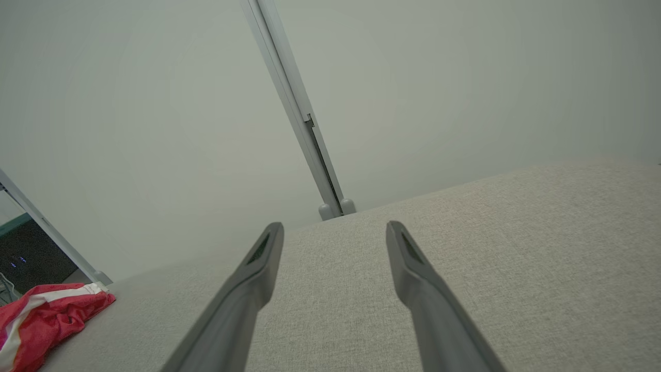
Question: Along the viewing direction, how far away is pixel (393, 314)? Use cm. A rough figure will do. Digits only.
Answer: 23

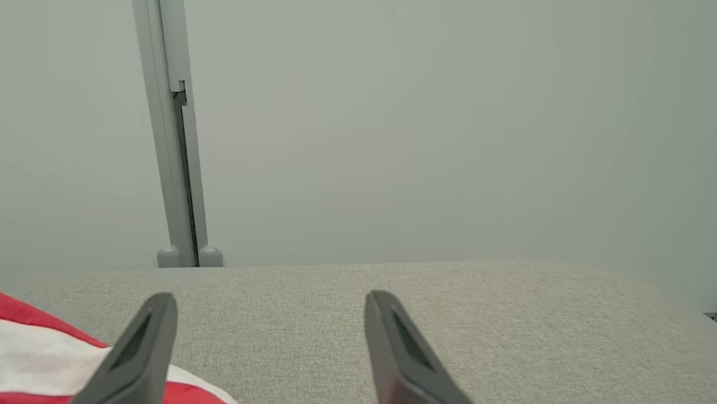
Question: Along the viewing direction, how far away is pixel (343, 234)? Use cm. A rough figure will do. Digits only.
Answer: 78

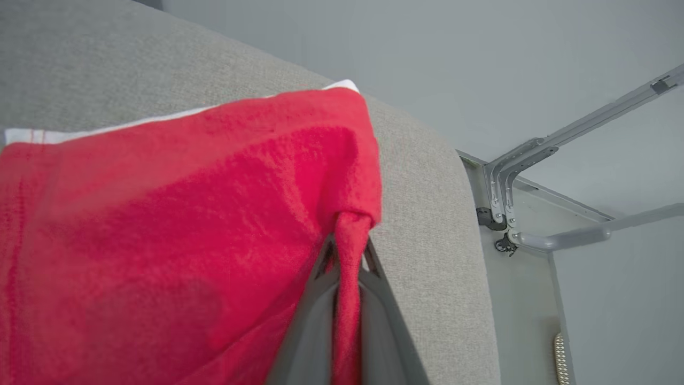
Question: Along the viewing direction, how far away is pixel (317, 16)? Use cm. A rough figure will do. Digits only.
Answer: 45

